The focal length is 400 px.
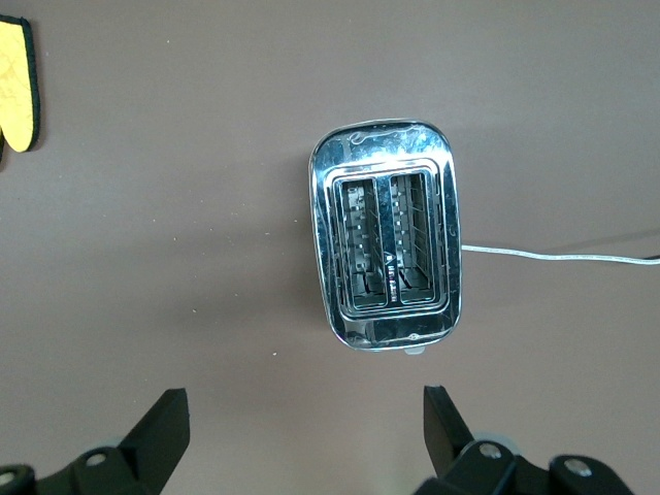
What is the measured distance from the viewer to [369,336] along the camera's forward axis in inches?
17.28

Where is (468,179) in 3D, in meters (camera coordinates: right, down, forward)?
(0.199, -0.101, 0.582)

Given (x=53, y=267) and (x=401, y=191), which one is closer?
(x=401, y=191)

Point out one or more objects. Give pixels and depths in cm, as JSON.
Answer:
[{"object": "toaster", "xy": [387, 249], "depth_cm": 42.2}]

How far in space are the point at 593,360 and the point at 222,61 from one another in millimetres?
725

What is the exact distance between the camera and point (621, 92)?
0.556 meters

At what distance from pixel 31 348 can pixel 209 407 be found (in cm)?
30.5

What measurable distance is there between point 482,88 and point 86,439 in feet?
2.769

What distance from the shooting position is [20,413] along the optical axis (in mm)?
664

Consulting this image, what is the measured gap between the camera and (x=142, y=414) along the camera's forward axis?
65.9cm

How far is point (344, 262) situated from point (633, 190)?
46.4 cm

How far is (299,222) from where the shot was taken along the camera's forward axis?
0.600 metres

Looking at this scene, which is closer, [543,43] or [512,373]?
[543,43]

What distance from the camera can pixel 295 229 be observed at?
1.974 feet

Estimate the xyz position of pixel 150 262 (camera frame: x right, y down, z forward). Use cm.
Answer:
(-28.2, 2.1, 61.4)

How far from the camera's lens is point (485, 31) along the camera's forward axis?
0.548 meters

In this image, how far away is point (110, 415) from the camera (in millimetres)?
661

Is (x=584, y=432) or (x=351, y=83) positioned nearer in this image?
(x=351, y=83)
